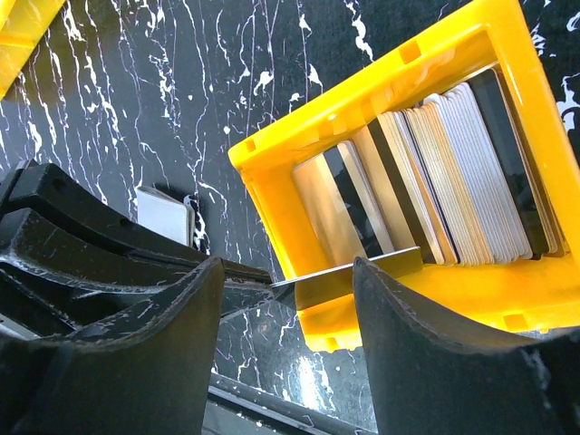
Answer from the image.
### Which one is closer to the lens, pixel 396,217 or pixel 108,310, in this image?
pixel 108,310

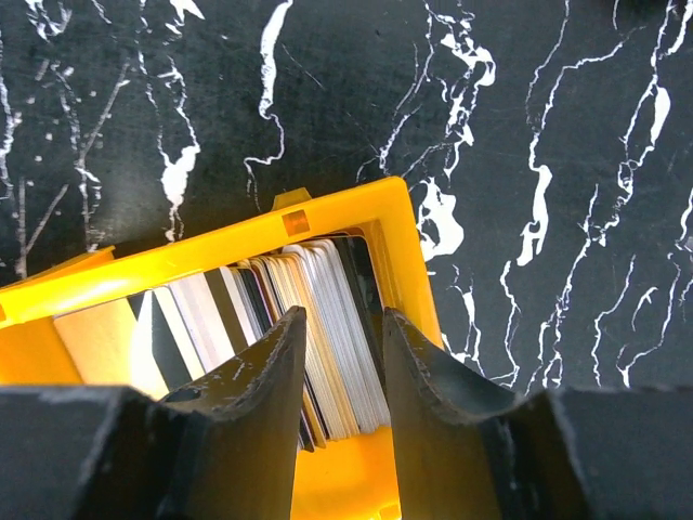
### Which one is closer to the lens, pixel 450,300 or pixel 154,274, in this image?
pixel 154,274

